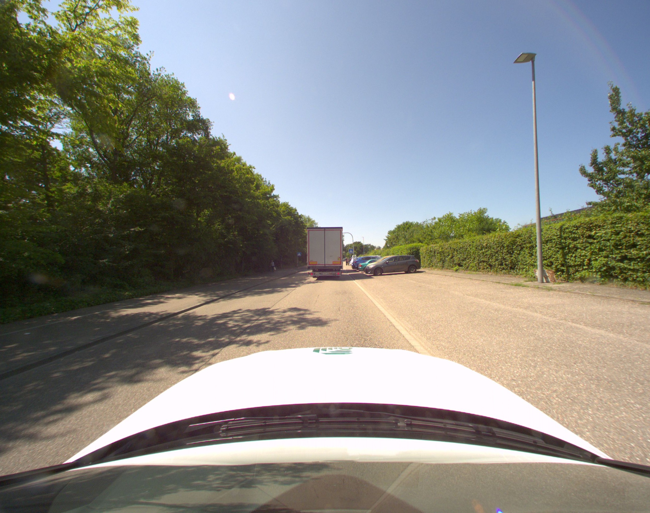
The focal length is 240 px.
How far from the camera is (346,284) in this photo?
14810 millimetres

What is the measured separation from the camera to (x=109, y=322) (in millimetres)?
6951

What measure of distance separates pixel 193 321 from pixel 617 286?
41.2ft

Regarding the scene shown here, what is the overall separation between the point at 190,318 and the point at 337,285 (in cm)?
844

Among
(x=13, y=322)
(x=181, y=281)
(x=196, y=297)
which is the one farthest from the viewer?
(x=181, y=281)

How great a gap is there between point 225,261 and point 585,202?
84.9 ft

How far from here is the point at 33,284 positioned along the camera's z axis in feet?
31.8

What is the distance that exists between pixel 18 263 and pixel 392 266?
18.4 m

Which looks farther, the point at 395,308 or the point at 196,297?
the point at 196,297

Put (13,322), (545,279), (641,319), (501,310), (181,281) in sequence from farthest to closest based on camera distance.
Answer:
(181,281) > (545,279) > (13,322) > (501,310) > (641,319)

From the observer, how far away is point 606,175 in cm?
921

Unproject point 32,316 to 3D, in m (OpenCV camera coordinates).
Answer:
(-8.90, 1.83, 7.29)

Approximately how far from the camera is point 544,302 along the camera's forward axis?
6.41 m

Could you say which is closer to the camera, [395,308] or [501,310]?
[501,310]

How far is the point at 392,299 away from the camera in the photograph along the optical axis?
27.6 feet

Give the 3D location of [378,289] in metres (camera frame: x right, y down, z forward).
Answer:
(2.24, 1.58, 11.12)

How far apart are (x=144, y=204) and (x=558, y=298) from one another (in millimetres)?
19215

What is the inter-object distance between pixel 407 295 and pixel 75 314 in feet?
37.1

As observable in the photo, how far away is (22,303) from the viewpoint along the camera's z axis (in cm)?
798

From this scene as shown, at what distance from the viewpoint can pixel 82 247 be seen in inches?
409

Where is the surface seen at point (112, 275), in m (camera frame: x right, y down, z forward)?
(-10.78, 0.99, 12.07)

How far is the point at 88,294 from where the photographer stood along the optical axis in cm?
1002

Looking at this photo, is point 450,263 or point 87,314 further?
point 450,263
